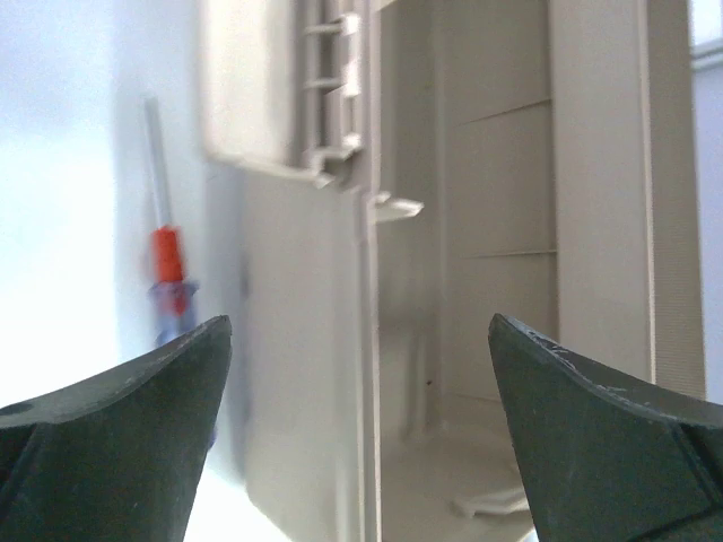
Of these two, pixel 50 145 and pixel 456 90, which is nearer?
pixel 50 145

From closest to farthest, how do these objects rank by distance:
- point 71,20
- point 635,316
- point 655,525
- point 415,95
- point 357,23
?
1. point 655,525
2. point 357,23
3. point 71,20
4. point 635,316
5. point 415,95

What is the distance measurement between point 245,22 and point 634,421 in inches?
5.94

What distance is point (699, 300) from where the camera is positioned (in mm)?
301

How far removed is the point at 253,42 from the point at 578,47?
189 millimetres

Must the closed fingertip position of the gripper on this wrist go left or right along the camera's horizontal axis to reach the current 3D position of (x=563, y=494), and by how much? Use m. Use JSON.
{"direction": "right", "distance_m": 0.045}

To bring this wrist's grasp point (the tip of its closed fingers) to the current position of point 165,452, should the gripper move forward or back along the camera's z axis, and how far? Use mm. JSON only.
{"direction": "back", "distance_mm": 49}

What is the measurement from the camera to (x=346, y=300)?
159mm

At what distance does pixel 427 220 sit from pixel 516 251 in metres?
0.072

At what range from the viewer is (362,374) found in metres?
0.157

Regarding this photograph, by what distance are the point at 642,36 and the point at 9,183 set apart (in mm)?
289

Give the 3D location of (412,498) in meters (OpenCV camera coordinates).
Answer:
(0.027, 0.127, 0.248)

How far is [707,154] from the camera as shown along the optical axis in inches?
26.15

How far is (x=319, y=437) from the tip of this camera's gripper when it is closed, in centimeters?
5.6

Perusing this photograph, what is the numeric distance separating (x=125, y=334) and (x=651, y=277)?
0.249m

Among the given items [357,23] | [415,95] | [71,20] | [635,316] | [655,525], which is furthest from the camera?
[415,95]

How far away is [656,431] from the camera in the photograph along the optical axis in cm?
6.4

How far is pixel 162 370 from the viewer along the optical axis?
0.325 ft

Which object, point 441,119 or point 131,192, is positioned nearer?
point 131,192

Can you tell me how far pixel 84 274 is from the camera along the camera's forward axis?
7.12 inches

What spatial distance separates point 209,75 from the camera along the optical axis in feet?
0.444

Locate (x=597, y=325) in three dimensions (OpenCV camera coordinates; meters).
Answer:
(0.122, 0.027, 0.231)

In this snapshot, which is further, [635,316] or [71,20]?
[635,316]

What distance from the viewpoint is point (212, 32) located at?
0.136m

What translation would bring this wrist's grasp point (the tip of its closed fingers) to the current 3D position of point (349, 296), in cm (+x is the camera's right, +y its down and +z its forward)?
(-0.4, -1.0, 0.8)

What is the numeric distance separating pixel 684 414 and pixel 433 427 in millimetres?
284

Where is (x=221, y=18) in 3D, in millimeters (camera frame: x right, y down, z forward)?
(-45, -80, 137)
